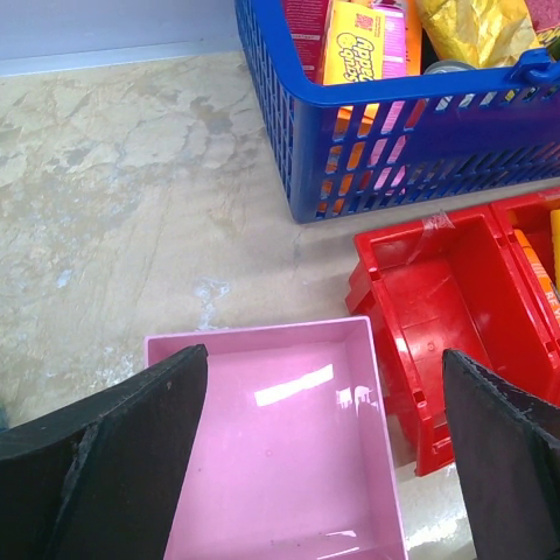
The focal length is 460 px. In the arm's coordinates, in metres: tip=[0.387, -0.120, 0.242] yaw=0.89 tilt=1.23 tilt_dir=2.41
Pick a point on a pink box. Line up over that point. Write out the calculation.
Pink box: pixel (289, 477)
Spot straight below the gripper: (284, 422)
Error right in the picture ≈ 0.007 m
Error up in the picture ≈ -0.039 m
Picture right, in the arm's axes = (cos(yaw), sin(yaw)) = (cos(0.89), sin(0.89)) = (0.629, 0.777)
Picture up, in the arm's axes = (-sin(yaw), cos(yaw)) = (-0.777, 0.629)
Move = error right × picture right + error up × picture up = 0.007 × (0.629, 0.777) + (-0.039) × (-0.777, 0.629) = (0.035, -0.019) m
Target = tip + move = (0.387, -0.120) + (0.035, -0.019) = (0.422, -0.139) m
Length of the move = √(0.035² + (-0.019)²) = 0.040 m
Lined up before moving (within 0.02 m)? 0.040 ≥ 0.02, so no
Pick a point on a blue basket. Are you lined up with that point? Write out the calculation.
Blue basket: pixel (536, 119)
Spot straight below the gripper: (284, 422)
Error right in the picture ≈ 0.164 m
Error up in the picture ≈ 0.202 m
Picture right, in the arm's axes = (cos(yaw), sin(yaw)) = (cos(0.89), sin(0.89)) = (0.629, 0.777)
Picture up, in the arm's axes = (-sin(yaw), cos(yaw)) = (-0.777, 0.629)
Move = error right × picture right + error up × picture up = 0.164 × (0.629, 0.777) + 0.202 × (-0.777, 0.629) = (-0.054, 0.254) m
Target = tip + move = (0.387, -0.120) + (-0.054, 0.254) = (0.333, 0.134) m
Length of the move = √((-0.054)² + 0.254²) = 0.260 m
Lined up (within 0.02 m)? 0.260 ≥ 0.02, so no
